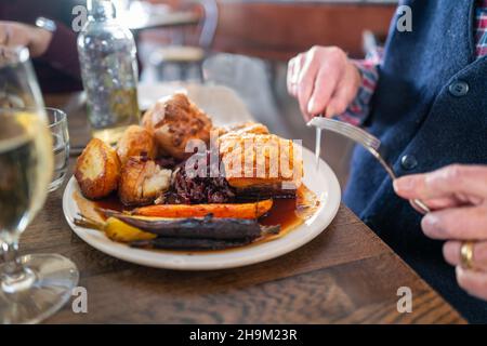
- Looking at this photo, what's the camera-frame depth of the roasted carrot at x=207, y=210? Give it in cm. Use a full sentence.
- From the lens, the roasted carrot at x=207, y=210 is about 63.7 centimeters away.
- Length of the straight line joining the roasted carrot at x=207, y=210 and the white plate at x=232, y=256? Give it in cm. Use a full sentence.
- The straight-line distance between the roasted carrot at x=207, y=210 and the white plate at x=232, y=256 is 7.1 centimeters.
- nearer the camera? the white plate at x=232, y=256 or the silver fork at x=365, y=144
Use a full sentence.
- Between the silver fork at x=365, y=144 and the white plate at x=232, y=256, the nearer to the camera turns out to be the white plate.
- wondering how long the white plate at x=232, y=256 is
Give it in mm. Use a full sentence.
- Along its longest axis, the white plate at x=232, y=256 measures 220 millimeters.
